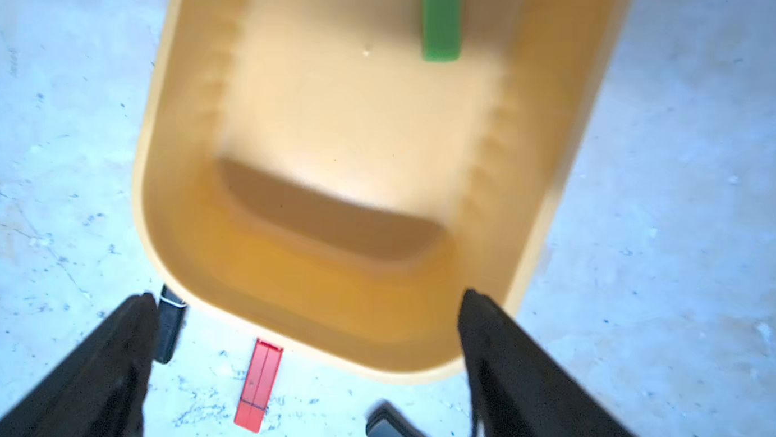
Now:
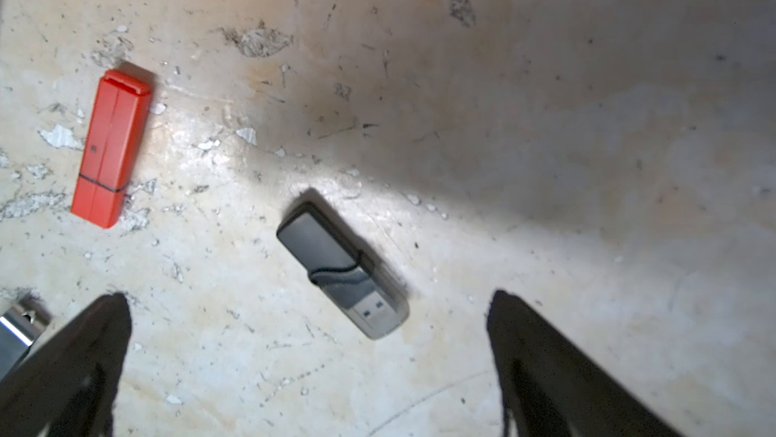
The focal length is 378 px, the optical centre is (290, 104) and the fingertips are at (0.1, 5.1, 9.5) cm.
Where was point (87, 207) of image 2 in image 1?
[244, 419]
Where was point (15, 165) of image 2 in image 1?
[193, 389]
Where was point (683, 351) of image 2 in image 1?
out of view
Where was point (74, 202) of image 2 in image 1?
[236, 417]
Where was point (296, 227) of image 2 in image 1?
[378, 429]
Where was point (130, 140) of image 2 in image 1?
[273, 377]
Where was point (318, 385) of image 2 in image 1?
out of view
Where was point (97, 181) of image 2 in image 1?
[252, 403]
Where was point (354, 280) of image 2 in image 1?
out of view
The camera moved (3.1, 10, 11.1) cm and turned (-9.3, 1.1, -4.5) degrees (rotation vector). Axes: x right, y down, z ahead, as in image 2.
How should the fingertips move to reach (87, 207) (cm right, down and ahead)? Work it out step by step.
In image 1: (244, 419)
Lens distortion: small
Corrected for the turn = (244, 419) rotated by (9.3, -1.1, 4.5) degrees = (222, 323)
Parallax in x = 222 - 87 = 135 px
Pixels from centre = 222 - 290 = -68 px
Depth = (focal length · move right - pixels from centre · move ahead) / parallax = (378 · 3.1 - (-68) · 11.1) / 135 = (1171.8 - (-754.8)) / 135 = 1926.6 / 135 = 14.3 cm
Right of the camera ≈ -7.7 cm
Down from the camera ≈ 3.6 cm
Offset = (right, down, depth) - fingertips = (-7.7, 3.6, 14.3) - (0.1, 5.1, 9.5) = (-7.8, -1.5, 4.8) cm
Between the fingers? no
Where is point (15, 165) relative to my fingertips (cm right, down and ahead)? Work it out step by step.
In image 1: (193, 389)
Lens distortion: small
Corrected for the turn = (193, 389) rotated by (9.3, -1.1, 4.5) degrees = (177, 296)
Parallax in x = 177 - 15 = 162 px
Pixels from centre = 177 - 290 = -113 px
Depth = (focal length · move right - pixels from centre · move ahead) / parallax = (378 · 3.1 - (-113) · 11.1) / 162 = (1171.8 - (-1254.3)) / 162 = 2426.1 / 162 = 15.0 cm
Right of the camera = (x - centre x) · depth / focal length = (15 - 290) · 15.0 / 378 = -10.9 cm
Down from the camera = (y - centre y) · depth / focal length = (165 - 104) · 15.0 / 378 = 2.4 cm
Offset = (right, down, depth) - fingertips = (-10.9, 2.4, 15.0) - (0.1, 5.1, 9.5) = (-11.0, -2.7, 5.5) cm
Between the fingers? no
